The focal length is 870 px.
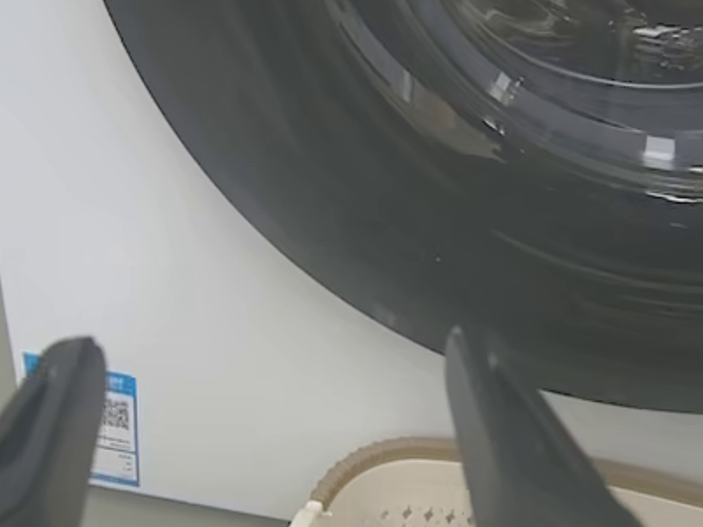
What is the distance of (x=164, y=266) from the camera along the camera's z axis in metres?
0.421

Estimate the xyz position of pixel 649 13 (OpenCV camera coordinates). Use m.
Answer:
(0.122, -0.103, 0.359)

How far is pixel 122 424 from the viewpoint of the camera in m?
0.501

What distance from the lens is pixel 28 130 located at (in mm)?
378

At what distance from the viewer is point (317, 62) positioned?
0.329 m

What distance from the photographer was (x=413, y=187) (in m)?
0.357

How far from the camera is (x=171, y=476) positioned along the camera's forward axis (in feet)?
1.760

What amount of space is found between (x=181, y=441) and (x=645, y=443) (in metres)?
0.254

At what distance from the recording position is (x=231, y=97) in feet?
1.075

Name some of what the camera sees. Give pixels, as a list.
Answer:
- blue label [116, 434]

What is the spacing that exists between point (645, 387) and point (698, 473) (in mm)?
119

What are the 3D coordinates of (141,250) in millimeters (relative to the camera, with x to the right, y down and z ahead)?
(-101, -6, 416)

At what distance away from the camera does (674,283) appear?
14.57 inches

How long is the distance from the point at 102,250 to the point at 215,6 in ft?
0.520

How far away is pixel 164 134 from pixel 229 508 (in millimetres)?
277
